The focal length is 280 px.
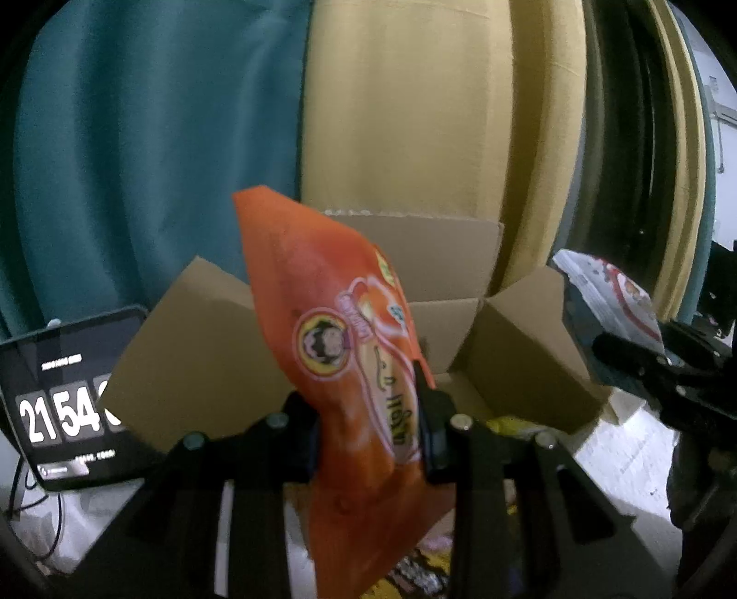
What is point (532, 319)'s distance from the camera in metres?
0.309

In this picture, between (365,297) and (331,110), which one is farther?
(331,110)

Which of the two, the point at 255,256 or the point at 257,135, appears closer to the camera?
the point at 255,256

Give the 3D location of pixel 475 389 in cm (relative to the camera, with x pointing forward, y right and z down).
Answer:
(38.9, 16.2, 13.8)

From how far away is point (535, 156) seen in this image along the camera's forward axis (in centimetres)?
29.5

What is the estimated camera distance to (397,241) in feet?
0.976

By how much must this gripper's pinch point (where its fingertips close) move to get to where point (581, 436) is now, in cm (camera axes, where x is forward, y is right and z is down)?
(3.6, 18.2, 8.3)

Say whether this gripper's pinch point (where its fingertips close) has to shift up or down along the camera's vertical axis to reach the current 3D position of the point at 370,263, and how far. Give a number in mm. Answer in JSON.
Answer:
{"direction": "up", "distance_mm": 48}

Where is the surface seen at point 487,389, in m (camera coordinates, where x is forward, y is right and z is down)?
(0.360, 0.170, 0.131)

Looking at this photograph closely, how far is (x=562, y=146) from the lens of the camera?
26.0 cm

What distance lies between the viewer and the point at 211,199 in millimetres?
246

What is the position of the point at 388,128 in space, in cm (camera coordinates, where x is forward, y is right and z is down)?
(23.9, 2.1, -16.3)

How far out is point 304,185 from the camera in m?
0.274

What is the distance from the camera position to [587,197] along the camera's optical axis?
2.746 ft

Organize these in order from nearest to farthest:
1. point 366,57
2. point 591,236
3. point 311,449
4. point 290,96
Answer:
point 311,449
point 366,57
point 290,96
point 591,236

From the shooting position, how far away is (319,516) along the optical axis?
0.076m

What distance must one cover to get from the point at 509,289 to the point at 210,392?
14.72 inches

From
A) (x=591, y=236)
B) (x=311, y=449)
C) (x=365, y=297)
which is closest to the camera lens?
(x=311, y=449)

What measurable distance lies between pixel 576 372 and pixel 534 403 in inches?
2.71

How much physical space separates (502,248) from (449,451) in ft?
1.266

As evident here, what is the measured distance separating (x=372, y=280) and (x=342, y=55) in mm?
244

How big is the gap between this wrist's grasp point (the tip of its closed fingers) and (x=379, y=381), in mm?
44

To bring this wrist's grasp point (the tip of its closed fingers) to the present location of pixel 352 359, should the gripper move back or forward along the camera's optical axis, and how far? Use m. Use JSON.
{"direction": "back", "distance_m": 0.043}

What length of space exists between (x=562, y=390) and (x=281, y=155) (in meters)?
0.389

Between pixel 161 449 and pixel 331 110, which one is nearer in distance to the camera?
pixel 161 449

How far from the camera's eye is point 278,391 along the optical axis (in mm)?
184

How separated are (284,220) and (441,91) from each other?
232mm
